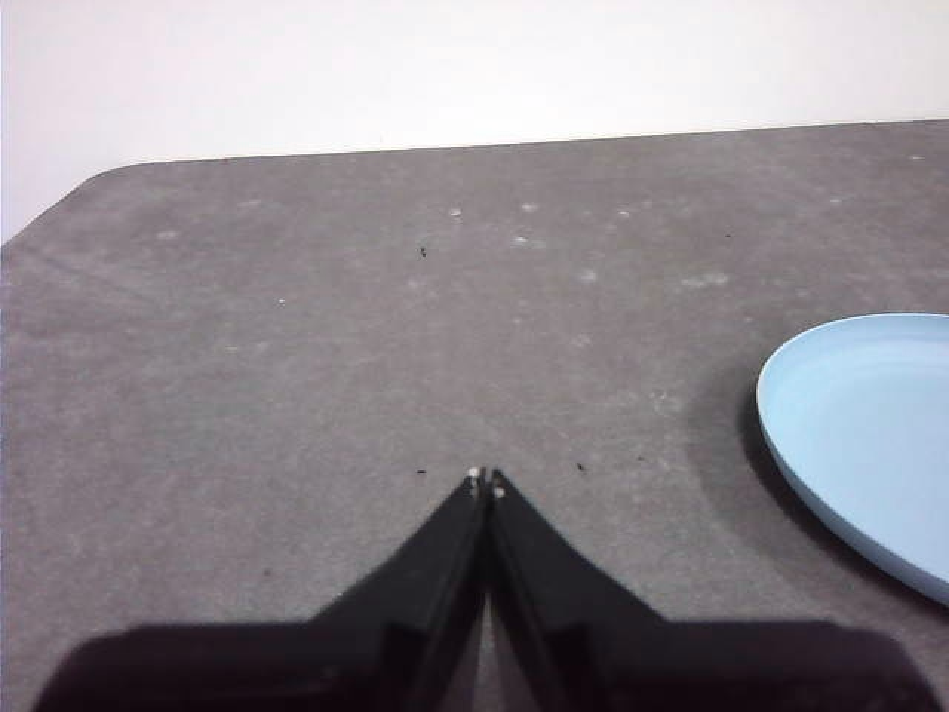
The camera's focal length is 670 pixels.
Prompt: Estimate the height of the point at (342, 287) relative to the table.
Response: 0.000 metres.

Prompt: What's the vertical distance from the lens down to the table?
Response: 0.213 metres.

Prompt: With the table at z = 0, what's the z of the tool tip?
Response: 0.121 metres.

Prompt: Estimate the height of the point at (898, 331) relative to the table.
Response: 0.018 metres.

